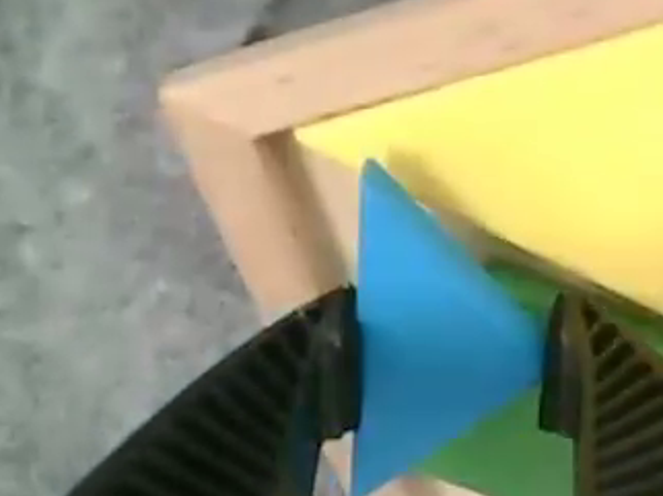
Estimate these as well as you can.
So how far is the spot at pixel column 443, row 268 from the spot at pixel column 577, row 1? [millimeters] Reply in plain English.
Straight-line distance, the spot at pixel column 443, row 268 to the spot at pixel column 577, row 1: 37 mm.
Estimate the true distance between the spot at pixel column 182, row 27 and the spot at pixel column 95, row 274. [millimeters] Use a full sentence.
As the crow flies, the spot at pixel column 182, row 27 to the spot at pixel column 95, row 274 is 41 mm.
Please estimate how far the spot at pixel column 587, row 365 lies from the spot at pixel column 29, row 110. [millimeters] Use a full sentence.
distance from the spot at pixel column 587, row 365 to the spot at pixel column 29, row 110 is roughly 82 mm
